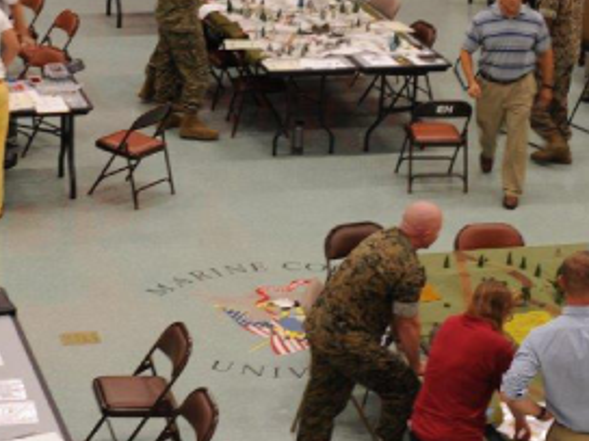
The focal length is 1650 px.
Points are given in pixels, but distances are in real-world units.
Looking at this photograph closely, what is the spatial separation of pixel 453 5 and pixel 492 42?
18.5ft

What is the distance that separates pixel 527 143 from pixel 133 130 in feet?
9.33

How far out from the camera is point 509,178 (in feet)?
38.5

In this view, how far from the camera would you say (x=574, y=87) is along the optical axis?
14616 millimetres

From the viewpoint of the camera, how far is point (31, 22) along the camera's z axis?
1514cm

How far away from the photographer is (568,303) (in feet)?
22.1

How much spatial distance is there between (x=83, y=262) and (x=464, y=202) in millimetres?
2944

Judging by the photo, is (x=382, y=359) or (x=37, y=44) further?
(x=37, y=44)

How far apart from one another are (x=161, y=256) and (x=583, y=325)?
4.43 meters

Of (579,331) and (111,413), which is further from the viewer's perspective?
(111,413)

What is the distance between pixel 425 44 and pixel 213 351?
463cm

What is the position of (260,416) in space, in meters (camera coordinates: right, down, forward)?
(-0.18, 1.05, 8.77)

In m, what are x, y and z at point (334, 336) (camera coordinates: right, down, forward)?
(0.19, 0.54, 7.67)

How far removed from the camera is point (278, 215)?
11.4m

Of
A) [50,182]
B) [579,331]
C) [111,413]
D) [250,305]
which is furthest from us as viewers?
[50,182]

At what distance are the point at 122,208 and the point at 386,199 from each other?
190 centimetres

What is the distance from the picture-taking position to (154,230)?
1106 cm

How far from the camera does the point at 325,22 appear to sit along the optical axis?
13.3 metres

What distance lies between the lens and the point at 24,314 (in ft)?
31.9

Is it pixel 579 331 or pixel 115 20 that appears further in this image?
pixel 115 20

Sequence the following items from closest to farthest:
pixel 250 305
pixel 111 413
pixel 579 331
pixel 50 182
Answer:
pixel 579 331 → pixel 111 413 → pixel 250 305 → pixel 50 182

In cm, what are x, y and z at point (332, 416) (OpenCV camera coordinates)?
(18, 95, 794)

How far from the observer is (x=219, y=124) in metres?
13.3
